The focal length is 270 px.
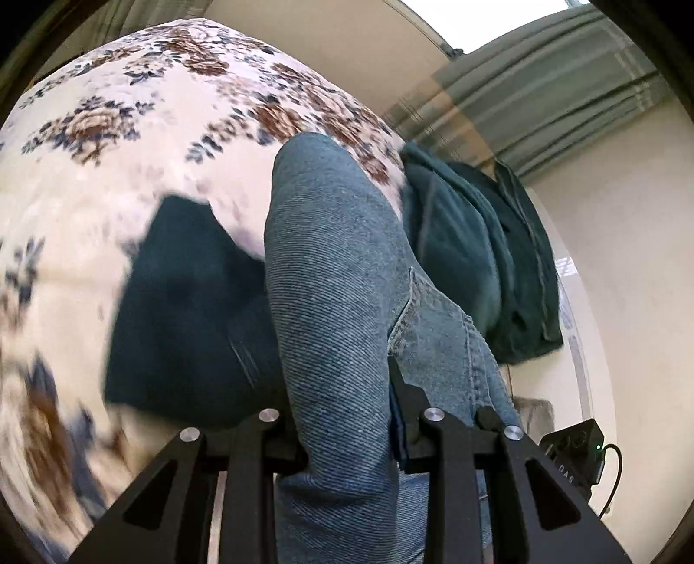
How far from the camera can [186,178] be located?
0.969ft

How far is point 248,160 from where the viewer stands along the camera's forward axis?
38.8 cm

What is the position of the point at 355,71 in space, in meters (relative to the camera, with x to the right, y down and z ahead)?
(0.030, -1.056, 0.916)

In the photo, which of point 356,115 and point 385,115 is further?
point 385,115

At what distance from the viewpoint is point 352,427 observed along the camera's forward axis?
7.2 centimetres

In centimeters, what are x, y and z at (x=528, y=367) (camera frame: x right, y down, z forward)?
(78.2, 32.3, 91.9)

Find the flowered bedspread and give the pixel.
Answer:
(130, 143)

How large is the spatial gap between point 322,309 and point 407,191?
2.387ft

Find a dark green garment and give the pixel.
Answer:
(186, 312)

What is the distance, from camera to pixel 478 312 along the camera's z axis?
49.6 cm

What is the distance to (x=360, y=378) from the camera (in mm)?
80

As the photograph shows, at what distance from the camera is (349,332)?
0.086 meters

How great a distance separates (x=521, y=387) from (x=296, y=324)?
118.7 centimetres

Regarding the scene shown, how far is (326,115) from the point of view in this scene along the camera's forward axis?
63.0cm

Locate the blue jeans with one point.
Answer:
[338, 277]

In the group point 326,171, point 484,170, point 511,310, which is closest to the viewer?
point 326,171

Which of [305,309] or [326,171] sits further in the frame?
[326,171]

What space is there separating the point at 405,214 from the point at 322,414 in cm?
67.4

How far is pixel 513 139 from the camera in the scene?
103.6 cm

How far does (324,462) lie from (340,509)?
0.064 ft
